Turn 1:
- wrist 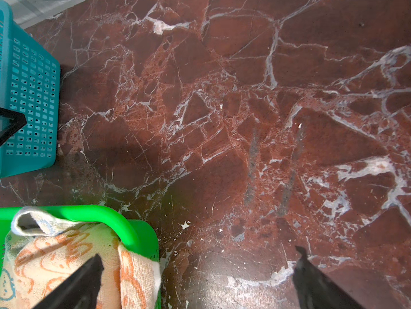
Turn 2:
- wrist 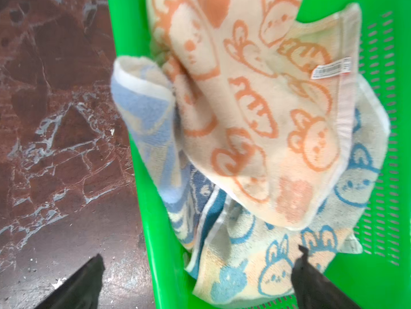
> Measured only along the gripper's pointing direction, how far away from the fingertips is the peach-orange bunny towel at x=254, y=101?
11.1 cm more.
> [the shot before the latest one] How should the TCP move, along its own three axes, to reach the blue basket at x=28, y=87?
26.5 cm to the left, 3.9 cm up and 26.7 cm forward to get there.
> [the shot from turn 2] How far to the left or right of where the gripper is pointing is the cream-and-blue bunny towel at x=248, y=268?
It comes to 5.8 cm to the right.
